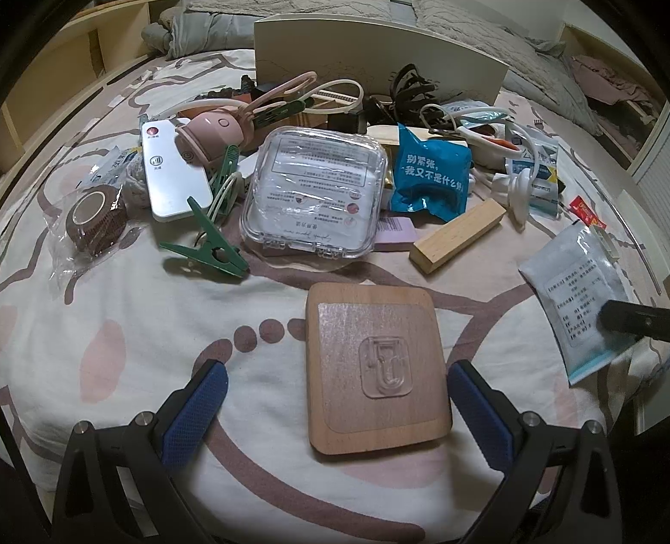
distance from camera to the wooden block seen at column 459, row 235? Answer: 15.2 cm
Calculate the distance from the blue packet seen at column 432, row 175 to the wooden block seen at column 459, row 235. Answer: 4.4 cm
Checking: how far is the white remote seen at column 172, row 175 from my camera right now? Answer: 13.0 cm
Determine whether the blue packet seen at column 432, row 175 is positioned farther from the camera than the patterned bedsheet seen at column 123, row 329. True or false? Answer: true
